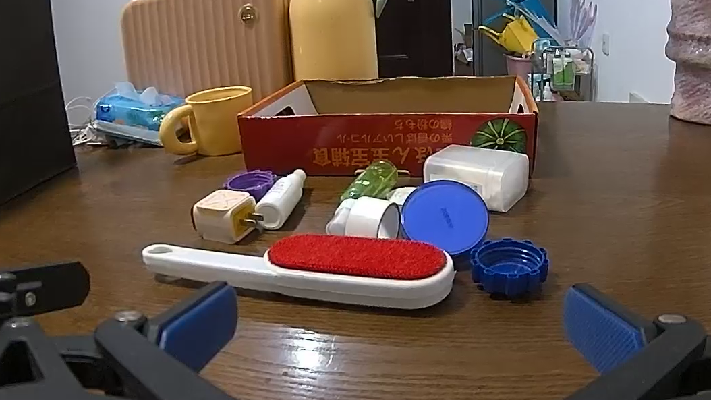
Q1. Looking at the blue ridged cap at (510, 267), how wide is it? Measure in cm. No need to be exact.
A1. 5 centimetres.

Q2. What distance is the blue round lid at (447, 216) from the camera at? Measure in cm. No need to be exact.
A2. 37 centimetres.

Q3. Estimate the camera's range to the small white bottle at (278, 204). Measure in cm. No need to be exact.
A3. 43 centimetres.

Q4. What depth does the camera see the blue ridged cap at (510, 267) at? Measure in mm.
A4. 339 millimetres.

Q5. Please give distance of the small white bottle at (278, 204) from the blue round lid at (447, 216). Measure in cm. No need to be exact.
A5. 15 centimetres.

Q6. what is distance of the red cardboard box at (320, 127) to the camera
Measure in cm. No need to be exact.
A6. 53 centimetres.

